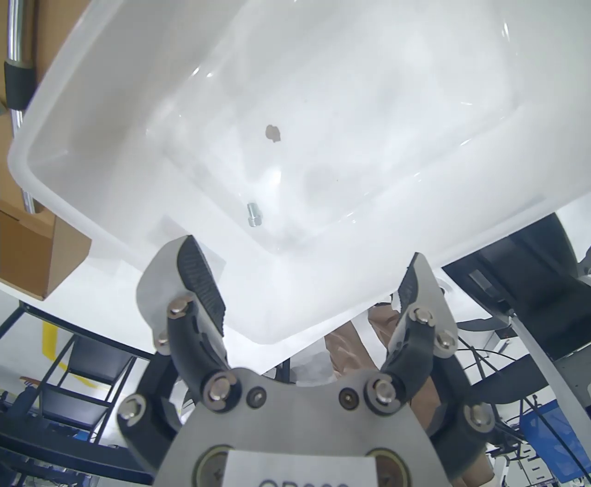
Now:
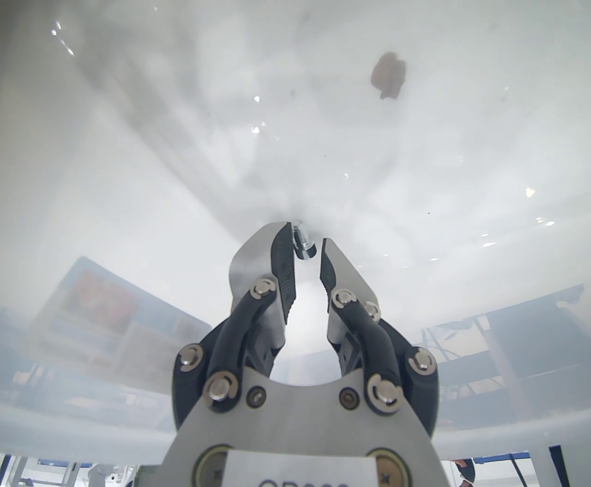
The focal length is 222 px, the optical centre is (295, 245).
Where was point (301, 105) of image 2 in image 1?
[237, 154]
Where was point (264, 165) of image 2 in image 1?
[231, 185]
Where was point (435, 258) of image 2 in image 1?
[353, 222]
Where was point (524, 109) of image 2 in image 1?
[340, 125]
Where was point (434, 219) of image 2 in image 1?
[333, 195]
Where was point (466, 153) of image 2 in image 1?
[324, 155]
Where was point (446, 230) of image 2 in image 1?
[345, 200]
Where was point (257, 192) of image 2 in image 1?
[232, 200]
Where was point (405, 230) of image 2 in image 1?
[320, 206]
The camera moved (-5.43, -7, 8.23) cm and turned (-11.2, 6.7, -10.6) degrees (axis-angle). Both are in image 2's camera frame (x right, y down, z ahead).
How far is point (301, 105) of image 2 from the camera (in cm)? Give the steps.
Same point in image 1: (237, 154)
Lens distortion: small
Without the rotation = (237, 154) rotated by (11.2, -6.7, 10.6) degrees = (225, 80)
Parallax in x = 225 - 301 = -76 px
Pixels from centre = 225 - 295 = -70 px
Depth = (focal length * move right - pixels from centre * move ahead) / parallax = (222 * (-5.43) - (-70) * 8.23) / (-76) = (-1205.46 - (-576.1)) / (-76) = -629.36 / (-76) = 8.3 cm
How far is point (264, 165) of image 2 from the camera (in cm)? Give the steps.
Same point in image 1: (231, 185)
Lens distortion: small
Without the rotation = (231, 185) rotated by (11.2, -6.7, 10.6) degrees = (213, 116)
Parallax in x = 213 - 264 = -51 px
Pixels from centre = 213 - 295 = -82 px
Depth = (focal length * move right - pixels from centre * move ahead) / parallax = (222 * (-5.43) - (-82) * 8.23) / (-51) = (-1205.46 - (-674.86)) / (-51) = -530.6 / (-51) = 10.4 cm
